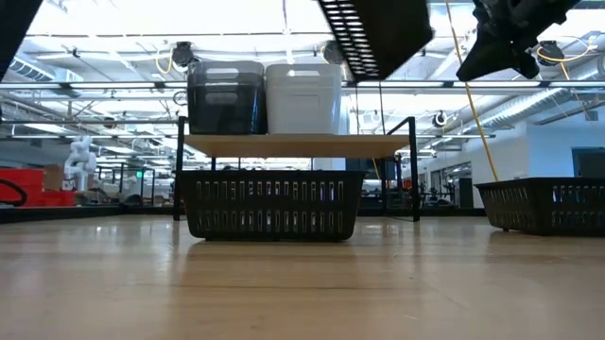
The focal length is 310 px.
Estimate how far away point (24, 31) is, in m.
0.399
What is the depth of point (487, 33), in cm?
46.4
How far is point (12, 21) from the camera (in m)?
0.382
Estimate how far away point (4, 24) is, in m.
0.375
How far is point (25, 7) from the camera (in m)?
0.390
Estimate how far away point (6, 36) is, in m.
0.382
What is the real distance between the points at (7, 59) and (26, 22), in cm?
5.5
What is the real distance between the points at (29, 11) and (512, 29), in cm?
65.2
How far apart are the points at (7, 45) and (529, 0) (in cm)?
69.7
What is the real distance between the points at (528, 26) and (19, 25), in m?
0.680
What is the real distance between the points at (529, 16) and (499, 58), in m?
0.063
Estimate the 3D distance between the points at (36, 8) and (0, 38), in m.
0.060
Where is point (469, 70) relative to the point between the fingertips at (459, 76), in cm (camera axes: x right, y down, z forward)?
0.7, -0.4, -1.6
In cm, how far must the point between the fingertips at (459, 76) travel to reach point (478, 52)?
4.3
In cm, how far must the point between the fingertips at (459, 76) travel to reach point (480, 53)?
4.4
